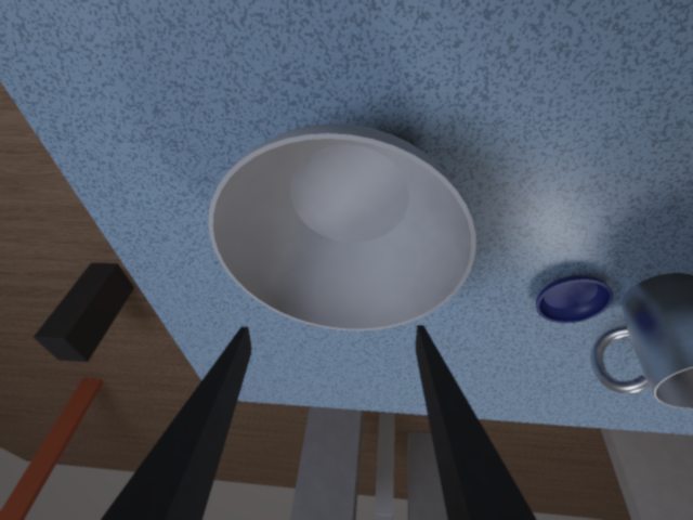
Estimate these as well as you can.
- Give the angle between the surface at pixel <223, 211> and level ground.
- 74°.
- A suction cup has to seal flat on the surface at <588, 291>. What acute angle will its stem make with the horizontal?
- 90°.
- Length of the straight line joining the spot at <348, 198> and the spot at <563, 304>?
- 22 cm.
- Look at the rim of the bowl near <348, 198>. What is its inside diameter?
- 16 cm.
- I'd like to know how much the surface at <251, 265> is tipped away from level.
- 69°.
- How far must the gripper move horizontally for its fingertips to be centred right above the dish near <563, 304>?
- 22 cm.
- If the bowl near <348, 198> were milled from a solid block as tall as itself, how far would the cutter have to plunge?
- 6 cm.
